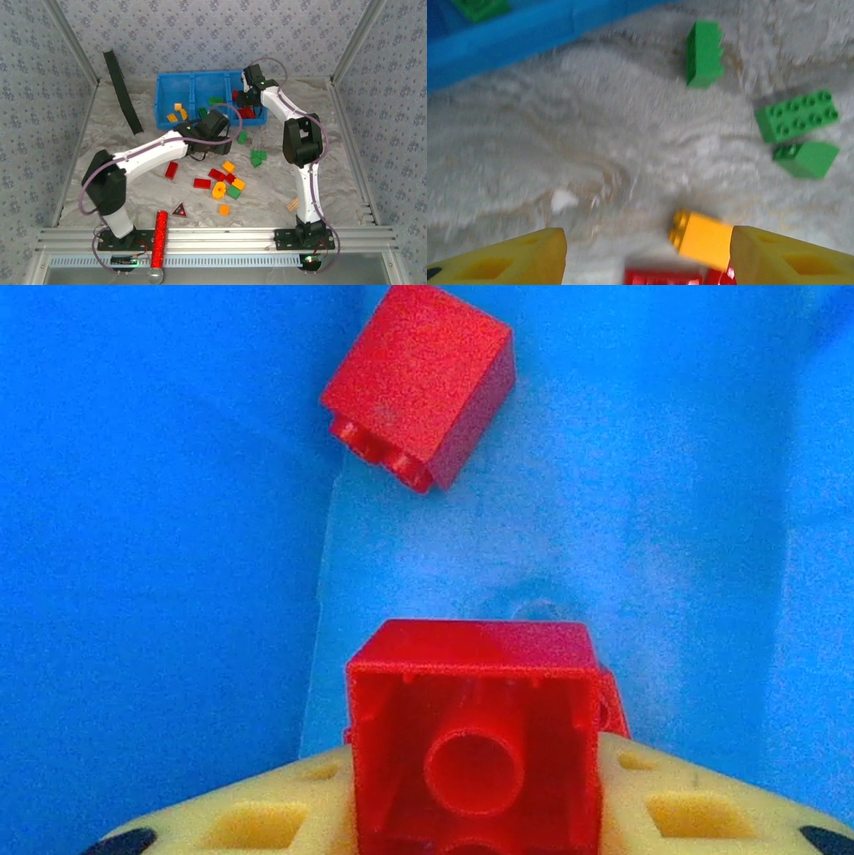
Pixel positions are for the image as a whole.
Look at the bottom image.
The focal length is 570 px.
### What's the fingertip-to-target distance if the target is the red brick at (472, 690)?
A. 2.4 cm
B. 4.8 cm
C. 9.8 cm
A. 2.4 cm

